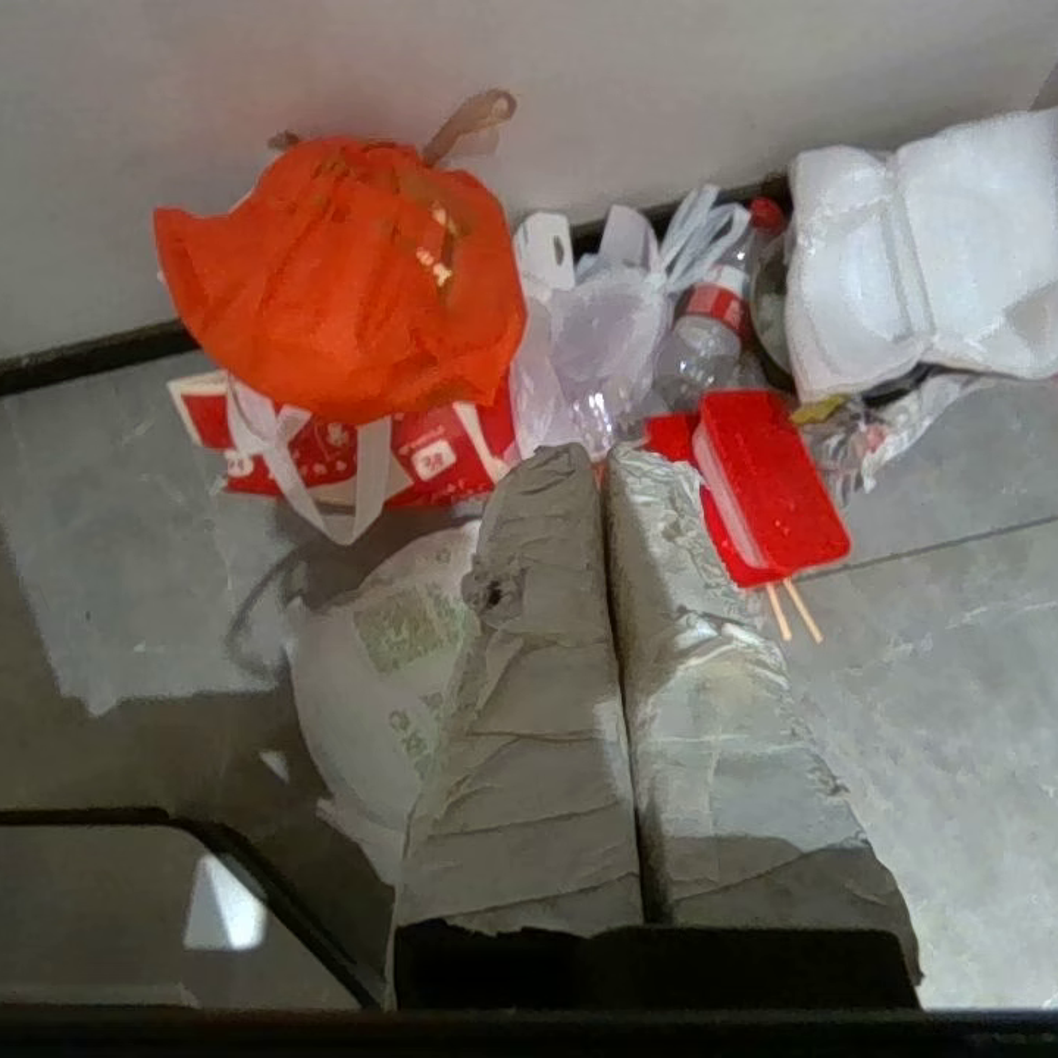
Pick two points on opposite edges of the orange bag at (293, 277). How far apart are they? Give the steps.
Physical size ≈ 23.1 cm
Edges: (172, 297), (510, 244)
Size in pixels = √((510 − 172)² + (297 − 244)²) = 342 px
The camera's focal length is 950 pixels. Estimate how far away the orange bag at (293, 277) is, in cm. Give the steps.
Depth = focal length × physical size / size in pixels = 950 × 23.1 / 342 = 64.2 cm
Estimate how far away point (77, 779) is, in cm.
82.4
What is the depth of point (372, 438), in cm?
69.4
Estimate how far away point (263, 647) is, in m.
0.85
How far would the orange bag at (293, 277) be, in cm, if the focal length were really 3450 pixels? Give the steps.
Depth = focal length × physical size / size in pixels = 3450 × 23.1 / 342 = 233.0 cm
